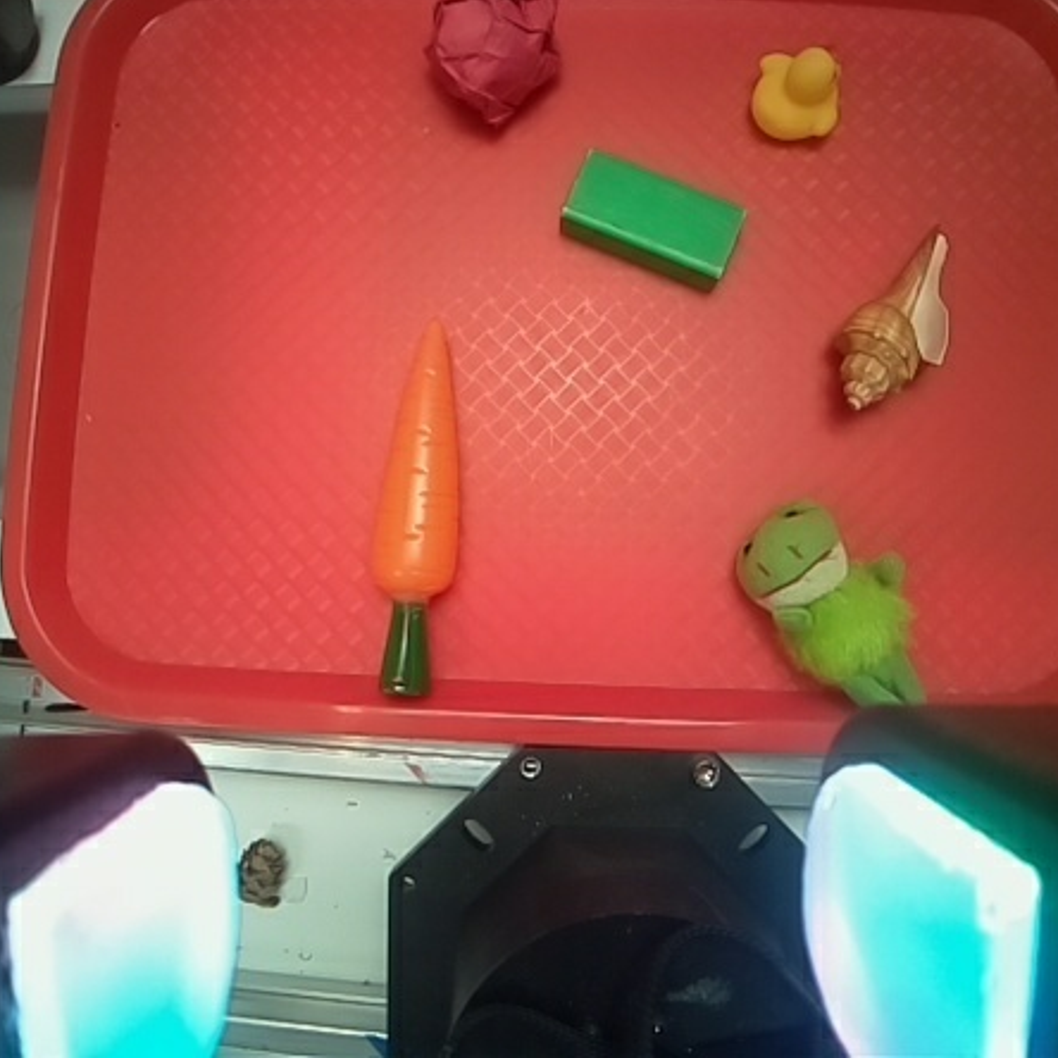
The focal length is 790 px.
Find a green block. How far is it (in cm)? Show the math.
Location: (654, 215)
Edges: (573, 189), (733, 253)
Span in the image = sqrt((733 - 573)**2 + (253 - 189)**2) = 172 px
True span ~ 6.2 cm
Distance = focal length * true span / span in the image = 790 * 6.2 / 172 = 28.5 cm
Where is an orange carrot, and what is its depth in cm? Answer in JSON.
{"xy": [420, 499], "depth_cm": 27.4}
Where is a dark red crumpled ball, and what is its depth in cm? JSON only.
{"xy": [494, 46], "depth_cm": 26.9}
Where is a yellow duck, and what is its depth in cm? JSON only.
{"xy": [797, 96], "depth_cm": 28.0}
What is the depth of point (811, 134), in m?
0.290
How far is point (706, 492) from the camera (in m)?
0.284
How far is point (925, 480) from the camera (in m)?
0.281
